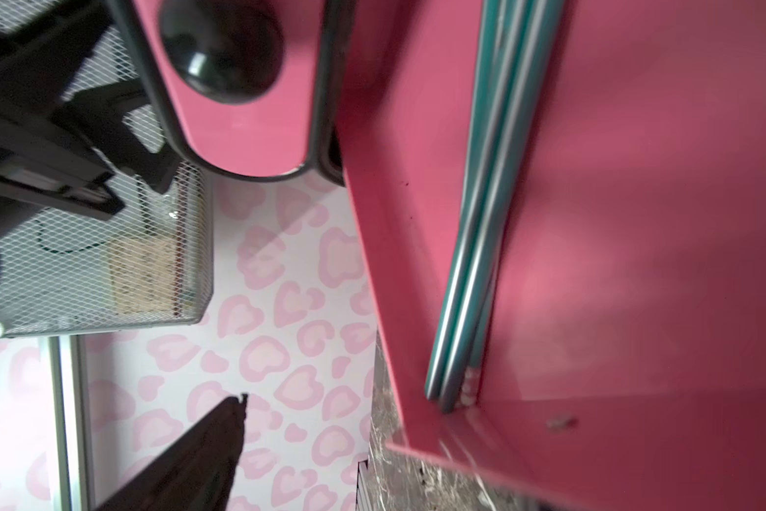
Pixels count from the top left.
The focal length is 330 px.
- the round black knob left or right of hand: Left
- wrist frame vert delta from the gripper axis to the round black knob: Up: 0.092 m
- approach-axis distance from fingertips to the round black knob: 0.034 m
